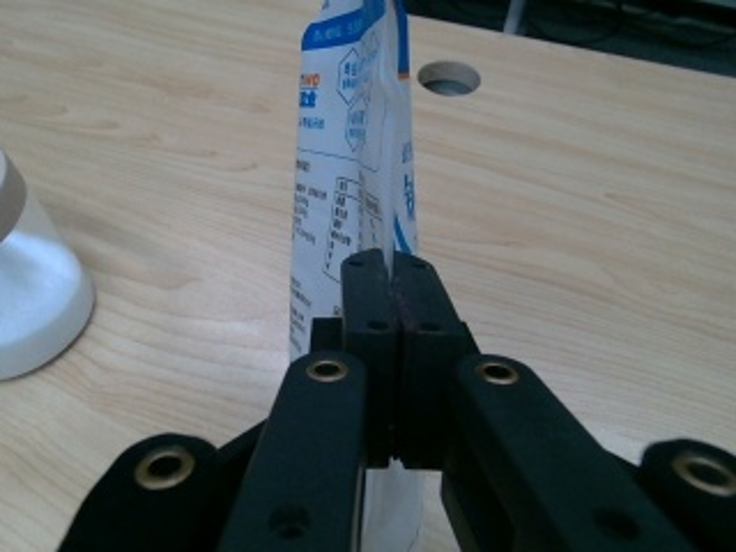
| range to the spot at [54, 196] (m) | 0.312 |
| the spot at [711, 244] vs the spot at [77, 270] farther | spot at [711, 244] |
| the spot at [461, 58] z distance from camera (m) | 0.414 |
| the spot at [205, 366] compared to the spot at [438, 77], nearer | spot at [205, 366] |
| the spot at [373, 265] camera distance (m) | 0.111 |
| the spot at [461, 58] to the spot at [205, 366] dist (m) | 0.322 |
